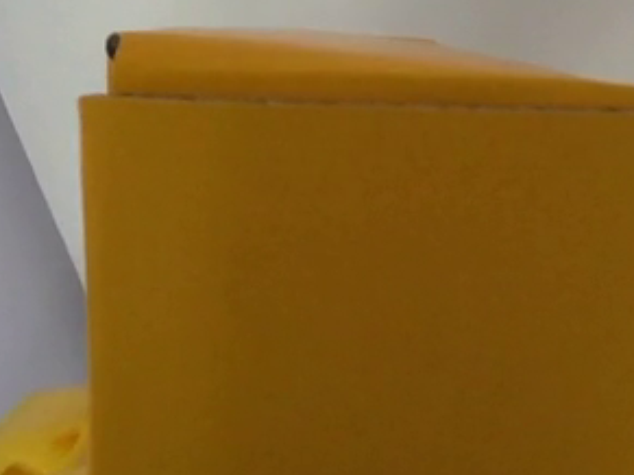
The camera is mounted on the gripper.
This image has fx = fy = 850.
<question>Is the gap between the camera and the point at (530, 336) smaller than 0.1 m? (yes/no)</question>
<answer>yes</answer>
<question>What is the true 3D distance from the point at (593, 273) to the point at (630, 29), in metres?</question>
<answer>0.202 m</answer>
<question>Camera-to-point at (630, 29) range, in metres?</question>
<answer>0.239 m</answer>
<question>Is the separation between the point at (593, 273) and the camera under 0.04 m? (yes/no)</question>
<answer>no</answer>
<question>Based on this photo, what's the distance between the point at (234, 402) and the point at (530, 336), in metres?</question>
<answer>0.022 m</answer>
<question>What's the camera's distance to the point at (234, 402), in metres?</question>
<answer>0.063 m</answer>
